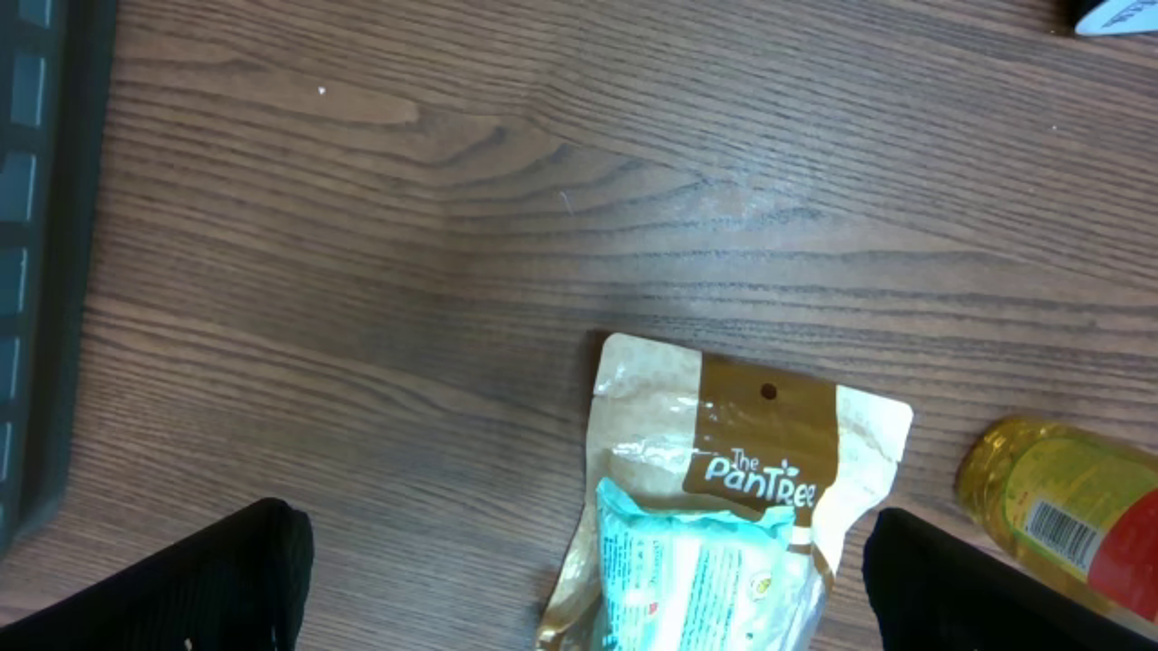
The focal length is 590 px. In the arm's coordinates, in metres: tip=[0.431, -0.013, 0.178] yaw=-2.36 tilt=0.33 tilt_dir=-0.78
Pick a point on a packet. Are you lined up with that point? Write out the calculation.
Packet: pixel (721, 434)
Going straight down, the gripper lands at: (580, 351)
Offset right in the image ≈ 0.059 m
Offset up in the image ≈ -0.029 m
Image right, in the arm's axes = (cos(yaw), sin(yaw)) = (cos(-2.36), sin(-2.36)) = (-0.710, -0.704)
Image up, in the arm's axes = (-sin(yaw), cos(yaw)) = (0.704, -0.710)
Move = offset right * image right + offset up * image up = 0.059 * (-0.710, -0.704) + (-0.029) * (0.704, -0.710) = (-0.062, -0.021) m
Target = tip + move = (0.431, -0.013) + (-0.062, -0.021) = (0.369, -0.034) m
Length of the move = sqrt((-0.062)^2 + (-0.021)^2) = 0.065 m
Lined up (within 0.02 m)? 0.065 >= 0.02, so no
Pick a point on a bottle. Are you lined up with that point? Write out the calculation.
Bottle: pixel (1055, 485)
Going straight down, the gripper lands at: (580, 351)
Offset right in the image ≈ 0.190 m
Offset up in the image ≈ -0.045 m
Image right, in the arm's axes = (cos(yaw), sin(yaw)) = (cos(-2.36), sin(-2.36)) = (-0.710, -0.704)
Image up, in the arm's axes = (-sin(yaw), cos(yaw)) = (0.704, -0.710)
Move = offset right * image right + offset up * image up = 0.190 * (-0.710, -0.704) + (-0.045) * (0.704, -0.710) = (-0.167, -0.102) m
Target = tip + move = (0.431, -0.013) + (-0.167, -0.102) = (0.264, -0.115) m
Length of the move = sqrt((-0.167)^2 + (-0.102)^2) = 0.196 m
Lined up (within 0.02 m)? 0.196 >= 0.02, so no
